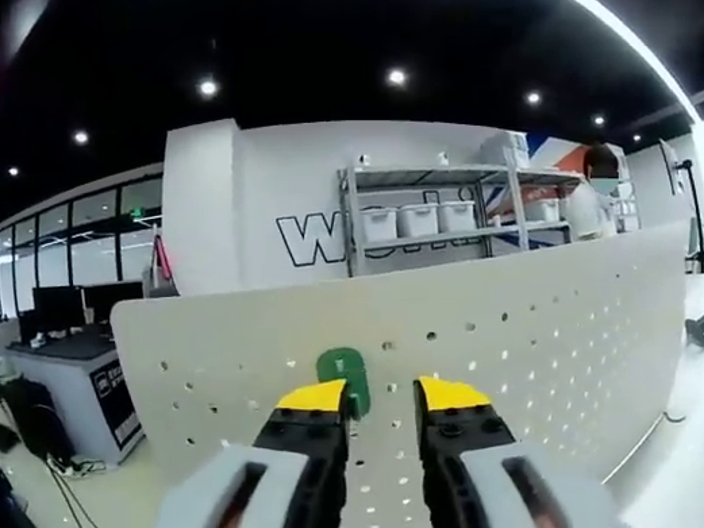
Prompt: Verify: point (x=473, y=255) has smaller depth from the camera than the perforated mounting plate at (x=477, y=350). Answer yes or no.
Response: No

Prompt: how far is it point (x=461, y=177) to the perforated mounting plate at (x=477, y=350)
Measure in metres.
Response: 2.695 m

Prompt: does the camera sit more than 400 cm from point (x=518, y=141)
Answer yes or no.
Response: No

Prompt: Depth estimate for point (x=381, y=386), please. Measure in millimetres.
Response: 149 mm

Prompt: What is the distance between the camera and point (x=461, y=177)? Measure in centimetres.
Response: 251.2 cm

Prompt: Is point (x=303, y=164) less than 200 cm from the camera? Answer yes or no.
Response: No

